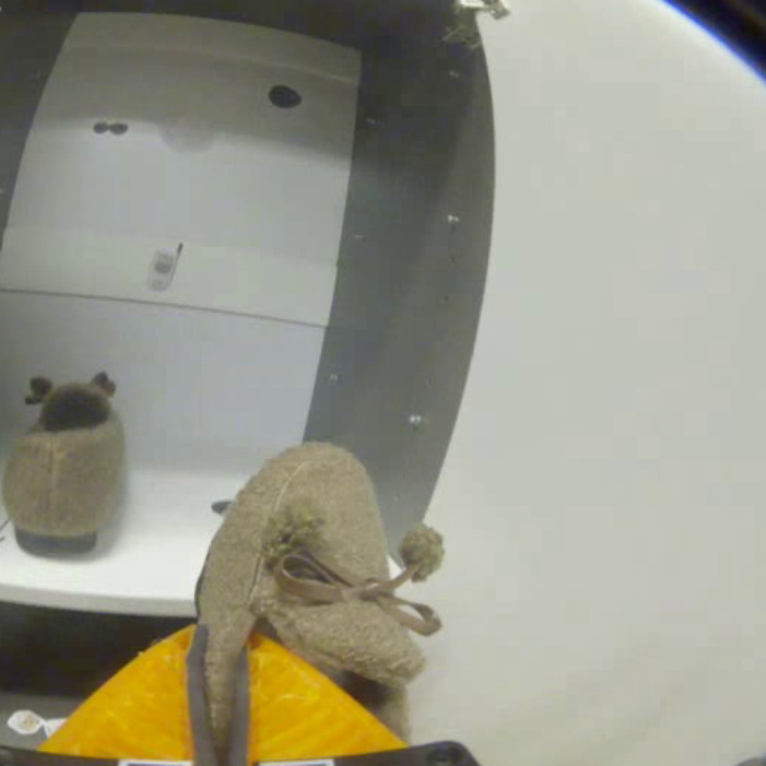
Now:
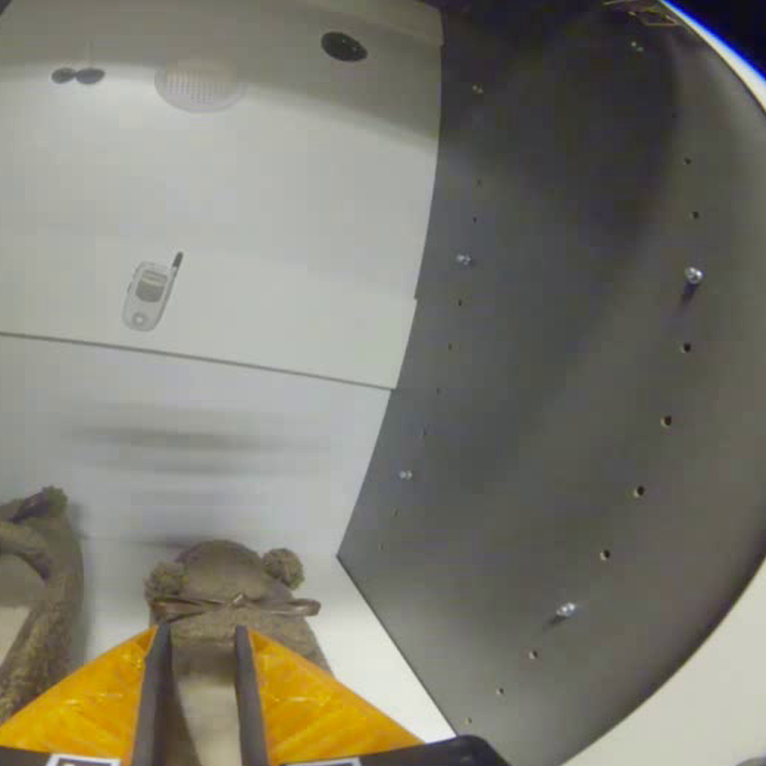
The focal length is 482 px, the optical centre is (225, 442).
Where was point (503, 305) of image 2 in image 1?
[377, 260]
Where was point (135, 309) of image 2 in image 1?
[154, 278]
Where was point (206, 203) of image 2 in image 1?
[196, 213]
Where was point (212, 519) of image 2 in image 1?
[211, 414]
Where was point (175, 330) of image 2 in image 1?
[180, 290]
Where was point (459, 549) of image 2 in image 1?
[363, 408]
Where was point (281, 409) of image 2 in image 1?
[250, 340]
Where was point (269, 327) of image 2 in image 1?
[239, 288]
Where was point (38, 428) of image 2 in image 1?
[92, 356]
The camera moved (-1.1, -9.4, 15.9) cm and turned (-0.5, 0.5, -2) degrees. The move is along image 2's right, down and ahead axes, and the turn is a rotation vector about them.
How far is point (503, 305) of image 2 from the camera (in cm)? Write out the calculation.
Match in image 1: (377, 260)
Lens distortion: too large to triangulate
Depth ≈ 20.9 cm
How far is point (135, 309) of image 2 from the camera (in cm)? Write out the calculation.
Match in image 1: (154, 278)
Lens distortion: too large to triangulate
Depth ≈ 27.4 cm
